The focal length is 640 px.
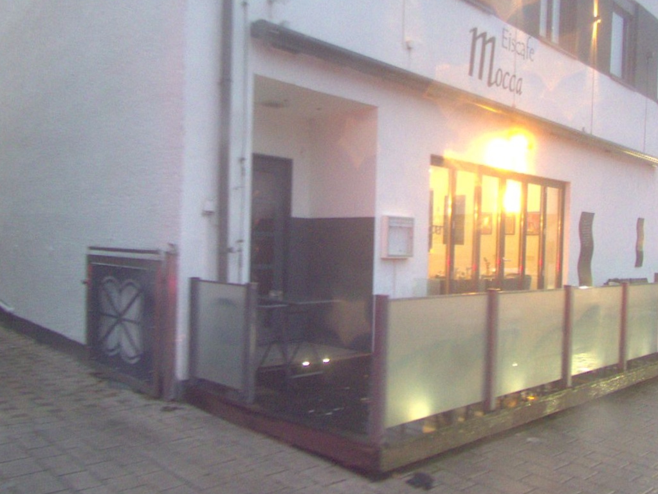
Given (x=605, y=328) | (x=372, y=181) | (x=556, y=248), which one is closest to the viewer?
(x=605, y=328)

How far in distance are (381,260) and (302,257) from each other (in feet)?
3.56

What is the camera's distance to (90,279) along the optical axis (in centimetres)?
669

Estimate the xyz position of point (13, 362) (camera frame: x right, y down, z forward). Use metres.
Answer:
(-3.71, 1.31, 7.20)

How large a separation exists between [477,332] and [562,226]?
740 cm

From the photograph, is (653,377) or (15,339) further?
(15,339)

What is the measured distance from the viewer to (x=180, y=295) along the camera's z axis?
18.1 feet

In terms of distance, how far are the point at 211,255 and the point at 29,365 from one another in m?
2.99

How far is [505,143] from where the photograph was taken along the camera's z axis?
9.68 meters

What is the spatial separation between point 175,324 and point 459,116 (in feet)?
16.5

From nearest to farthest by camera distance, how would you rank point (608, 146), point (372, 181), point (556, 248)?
point (372, 181), point (556, 248), point (608, 146)

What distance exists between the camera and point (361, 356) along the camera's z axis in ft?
25.2

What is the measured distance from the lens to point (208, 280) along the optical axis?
5698 mm

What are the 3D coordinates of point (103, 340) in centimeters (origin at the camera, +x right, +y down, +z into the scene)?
(-238, 95, 656)

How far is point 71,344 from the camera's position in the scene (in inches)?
307

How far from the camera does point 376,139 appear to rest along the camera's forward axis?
7511 mm

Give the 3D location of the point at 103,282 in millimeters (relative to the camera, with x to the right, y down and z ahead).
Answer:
(-2403, 365, 6629)

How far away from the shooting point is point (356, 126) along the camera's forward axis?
7686 mm

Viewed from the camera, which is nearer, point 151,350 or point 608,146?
point 151,350

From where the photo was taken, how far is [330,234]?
26.0ft

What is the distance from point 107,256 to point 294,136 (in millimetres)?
2720

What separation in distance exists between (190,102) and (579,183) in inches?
328
